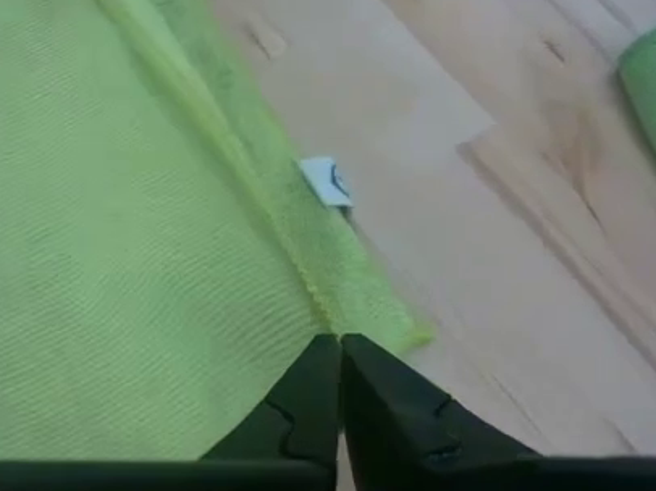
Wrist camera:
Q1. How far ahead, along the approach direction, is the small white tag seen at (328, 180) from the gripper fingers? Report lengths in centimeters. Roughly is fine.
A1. 9 centimeters ahead.

